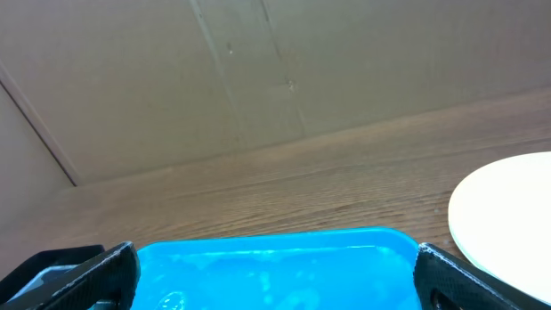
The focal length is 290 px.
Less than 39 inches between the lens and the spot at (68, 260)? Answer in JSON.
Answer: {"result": true}
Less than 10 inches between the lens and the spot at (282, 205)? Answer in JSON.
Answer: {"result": false}
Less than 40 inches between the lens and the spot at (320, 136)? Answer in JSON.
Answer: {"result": true}
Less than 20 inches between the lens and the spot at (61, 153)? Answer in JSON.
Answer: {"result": false}
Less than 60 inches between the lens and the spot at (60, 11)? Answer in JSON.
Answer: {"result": true}
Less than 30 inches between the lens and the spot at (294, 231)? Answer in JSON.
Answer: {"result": true}
